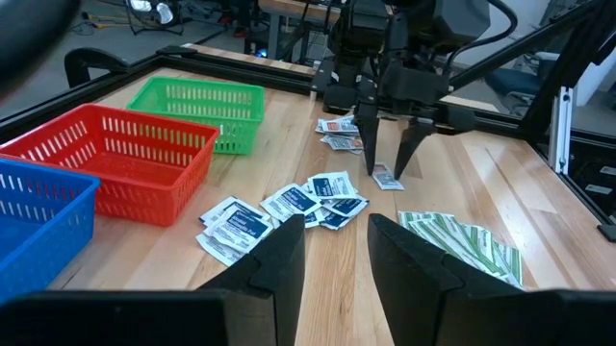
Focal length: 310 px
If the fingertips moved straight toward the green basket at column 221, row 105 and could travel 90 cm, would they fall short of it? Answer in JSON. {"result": false}
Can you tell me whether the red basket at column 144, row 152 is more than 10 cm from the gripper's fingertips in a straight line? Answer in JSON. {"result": true}
